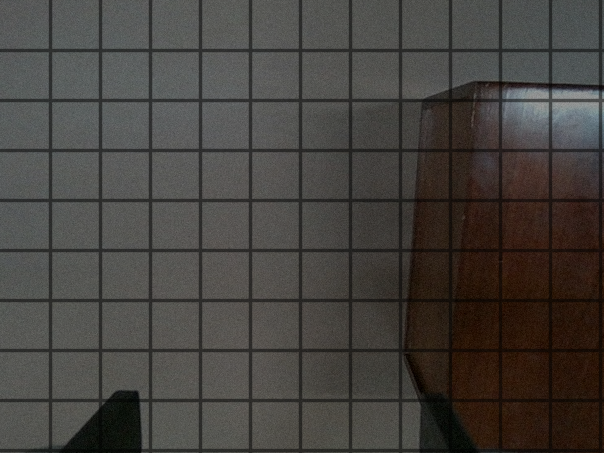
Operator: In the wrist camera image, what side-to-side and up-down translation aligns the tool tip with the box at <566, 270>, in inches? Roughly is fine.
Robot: right: 9 inches, up: 0 inches
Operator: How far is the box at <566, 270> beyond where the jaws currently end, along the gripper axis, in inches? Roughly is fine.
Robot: approx. 10 inches
